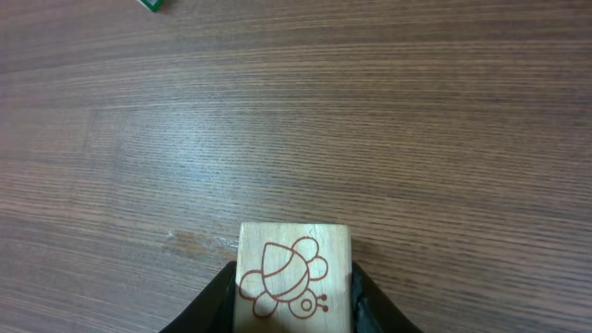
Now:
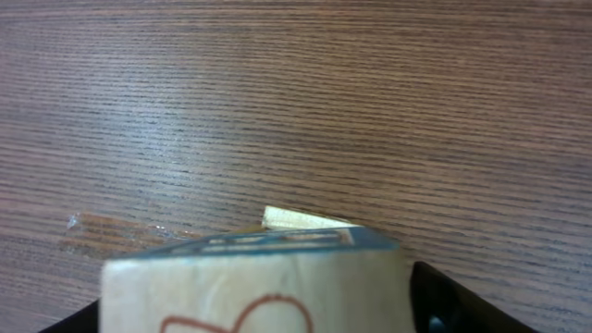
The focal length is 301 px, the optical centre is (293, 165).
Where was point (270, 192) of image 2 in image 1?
[289, 217]
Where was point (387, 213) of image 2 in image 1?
[361, 230]
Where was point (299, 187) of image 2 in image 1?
[306, 214]
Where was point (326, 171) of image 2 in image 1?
[323, 204]
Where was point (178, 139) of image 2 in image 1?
[233, 183]
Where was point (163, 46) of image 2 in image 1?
[223, 124]
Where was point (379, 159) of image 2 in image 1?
[356, 196]
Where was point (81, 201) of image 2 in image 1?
[175, 222]
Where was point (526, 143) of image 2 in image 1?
[451, 186]
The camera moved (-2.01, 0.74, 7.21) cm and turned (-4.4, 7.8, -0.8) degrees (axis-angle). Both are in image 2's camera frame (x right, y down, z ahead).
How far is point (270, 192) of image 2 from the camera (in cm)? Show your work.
In image 1: (289, 217)
Lens distortion: small
Without the rotation = (289, 217) rotated by (4.4, -7.8, 0.8) degrees = (247, 194)
Disparity in x = 247 − 270 = -23 px
Pixels from centre = 247 − 293 = -46 px
Depth = (focal length × move right − pixels from centre × move ahead) ÷ disparity = (301 × (-2.01) − (-46) × 7.21) ÷ (-23) = (-605.01 − (-331.66)) ÷ (-23) = -273.35 ÷ (-23) = 11.9 cm
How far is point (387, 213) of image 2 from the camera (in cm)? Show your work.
In image 1: (361, 230)
Lens distortion: small
Without the rotation = (361, 230) rotated by (4.4, -7.8, 0.8) degrees = (318, 206)
Disparity in x = 318 − 387 = -69 px
Pixels from centre = 318 − 293 = 25 px
Depth = (focal length × move right − pixels from centre × move ahead) ÷ disparity = (301 × (-2.01) − 25 × 7.21) ÷ (-69) = (-605.01 − 180.25) ÷ (-69) = -785.26 ÷ (-69) = 11.4 cm
